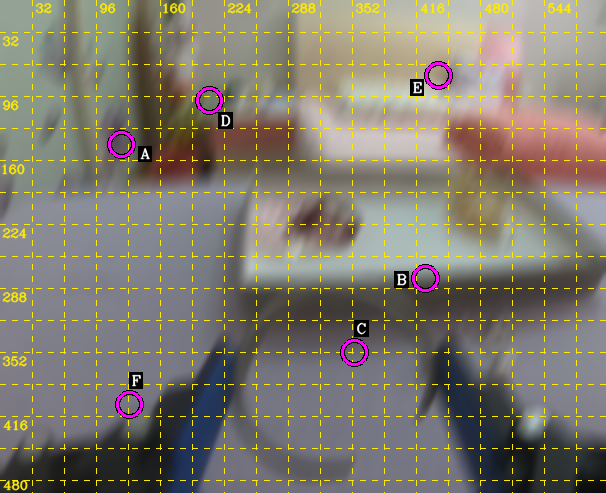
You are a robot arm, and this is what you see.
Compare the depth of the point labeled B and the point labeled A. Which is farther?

That would be the point labeled A.

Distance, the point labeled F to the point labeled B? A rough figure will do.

Around 213 millimetres.

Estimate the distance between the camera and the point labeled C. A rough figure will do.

It's 243 millimetres away.

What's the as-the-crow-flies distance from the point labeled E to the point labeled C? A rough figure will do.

They're about 2290 millimetres apart.

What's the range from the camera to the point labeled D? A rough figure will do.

I'd say 2126 millimetres.

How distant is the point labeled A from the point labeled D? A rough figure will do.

Straight line: 653 millimetres.

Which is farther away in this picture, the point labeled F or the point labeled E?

The point labeled E is deeper.

